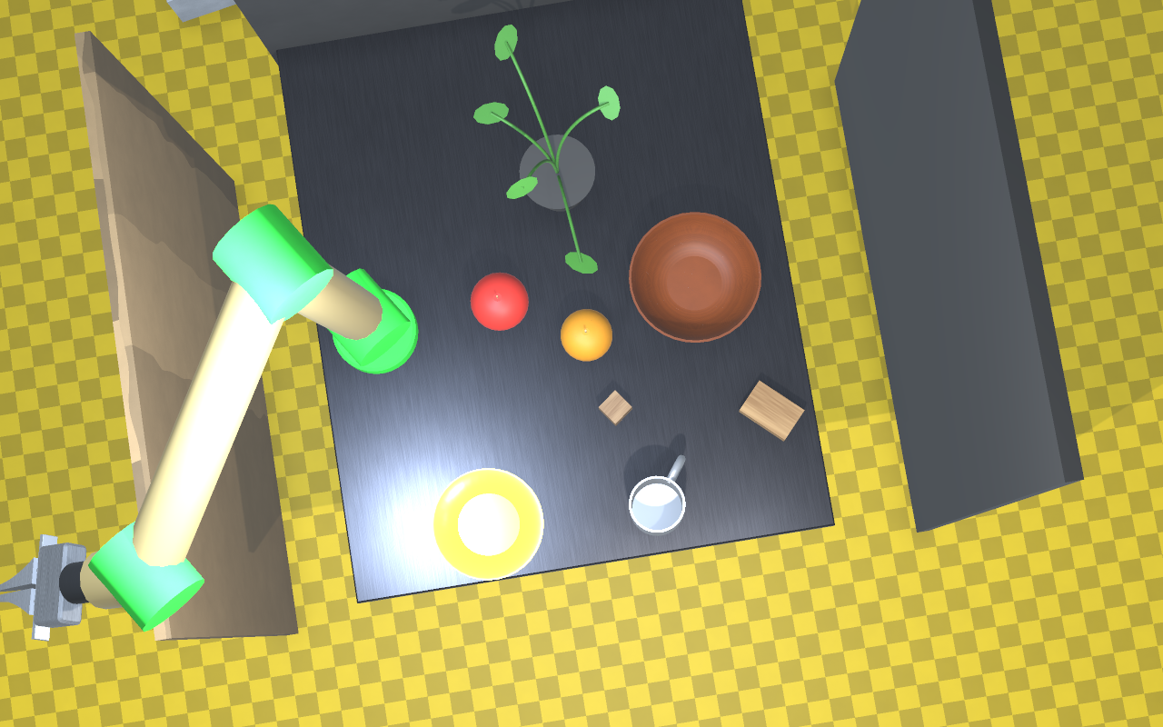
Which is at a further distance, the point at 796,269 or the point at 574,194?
the point at 796,269

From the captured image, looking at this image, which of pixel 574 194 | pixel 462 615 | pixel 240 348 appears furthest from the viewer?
pixel 462 615

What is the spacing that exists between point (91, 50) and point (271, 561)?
3.151ft

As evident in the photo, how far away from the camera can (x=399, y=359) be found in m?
2.611

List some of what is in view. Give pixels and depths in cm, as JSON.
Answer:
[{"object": "plate", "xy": [488, 523], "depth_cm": 261.1}, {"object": "mug", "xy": [658, 502], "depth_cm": 260.6}]

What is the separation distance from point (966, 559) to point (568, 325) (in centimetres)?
104.0

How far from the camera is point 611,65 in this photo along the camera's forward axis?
268.4 centimetres

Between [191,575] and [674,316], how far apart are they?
0.783m

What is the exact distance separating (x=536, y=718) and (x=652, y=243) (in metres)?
1.021

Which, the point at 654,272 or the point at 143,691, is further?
the point at 143,691

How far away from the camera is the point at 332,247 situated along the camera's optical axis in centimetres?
266.7

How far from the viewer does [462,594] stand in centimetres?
334.6

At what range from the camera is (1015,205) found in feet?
7.087

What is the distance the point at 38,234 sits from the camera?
344.7 centimetres

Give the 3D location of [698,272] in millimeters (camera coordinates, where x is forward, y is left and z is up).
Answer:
(2641, -150, 118)

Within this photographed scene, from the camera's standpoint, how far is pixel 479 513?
8.573ft

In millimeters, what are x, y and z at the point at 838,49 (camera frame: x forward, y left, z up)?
(3437, -430, 526)

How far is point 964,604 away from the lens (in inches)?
130.51
